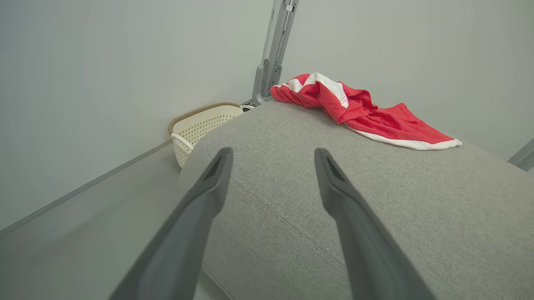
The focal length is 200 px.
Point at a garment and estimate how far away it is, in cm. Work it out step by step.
Position in the image: (390, 125)
Endpoints: (283, 84), (456, 146)
Size in the image = √((456 − 283)² + (146 − 84)²) = 184 px
True size ≈ 36.0 cm
Distance = focal length × true size / size in the image = 200 × 36.0 / 184 = 39.1 cm
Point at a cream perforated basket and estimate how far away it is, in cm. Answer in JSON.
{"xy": [193, 124], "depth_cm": 65.8}
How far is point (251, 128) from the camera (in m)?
0.318
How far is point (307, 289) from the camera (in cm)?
21.1
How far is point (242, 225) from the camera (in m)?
0.243
